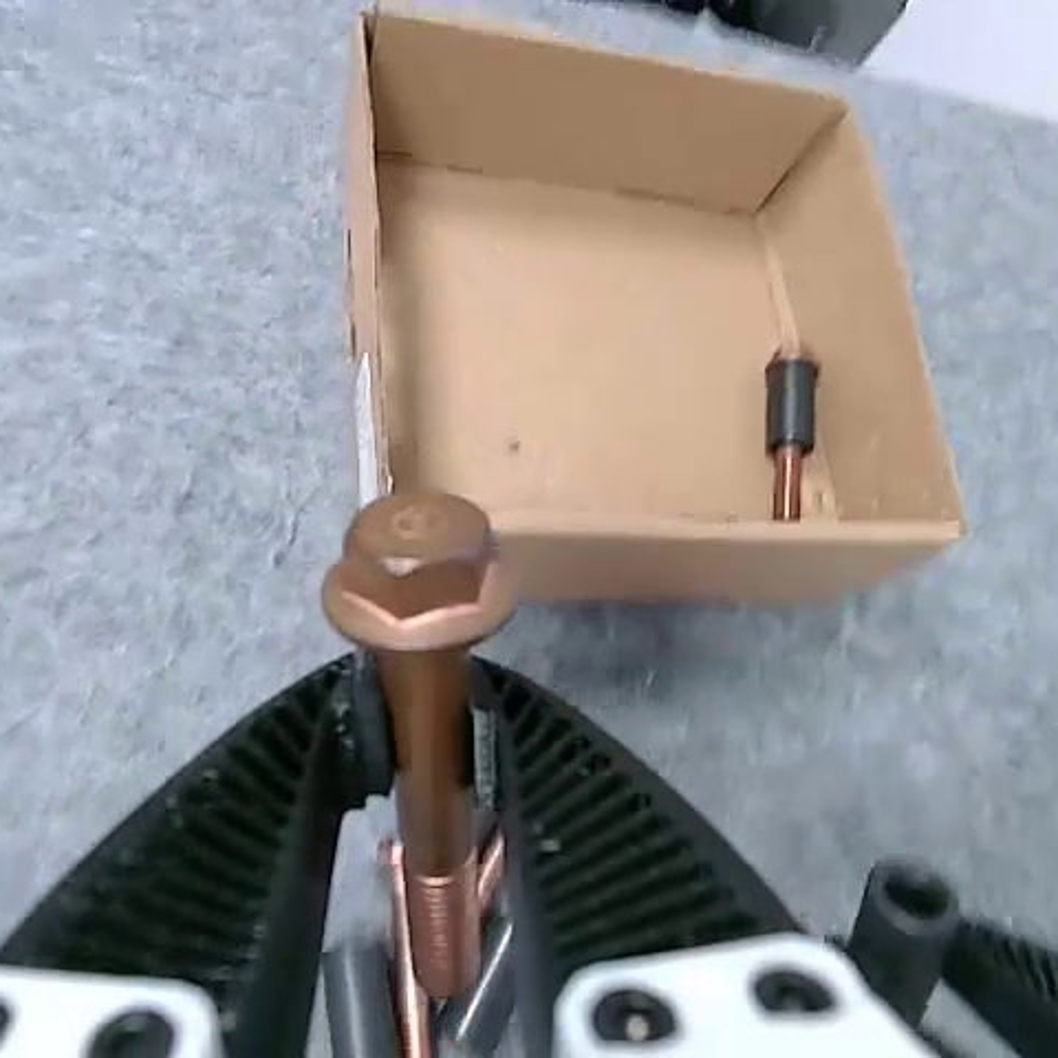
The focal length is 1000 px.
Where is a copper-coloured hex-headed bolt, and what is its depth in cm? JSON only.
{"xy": [417, 589], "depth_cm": 11.1}
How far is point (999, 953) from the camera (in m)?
0.216
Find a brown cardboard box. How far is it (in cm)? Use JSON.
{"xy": [594, 232], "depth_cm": 41.5}
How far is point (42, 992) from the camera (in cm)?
7.3
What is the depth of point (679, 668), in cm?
34.3
